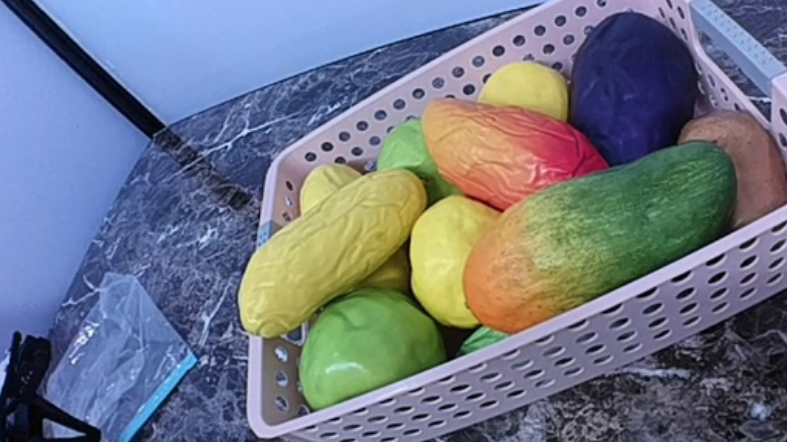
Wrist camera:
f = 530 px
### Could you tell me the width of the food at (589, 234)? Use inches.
1.7 inches.

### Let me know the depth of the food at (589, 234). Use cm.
18.7 centimetres.

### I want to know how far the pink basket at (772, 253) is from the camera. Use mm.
194 millimetres.

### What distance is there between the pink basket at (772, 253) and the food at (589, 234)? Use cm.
8.3 centimetres.

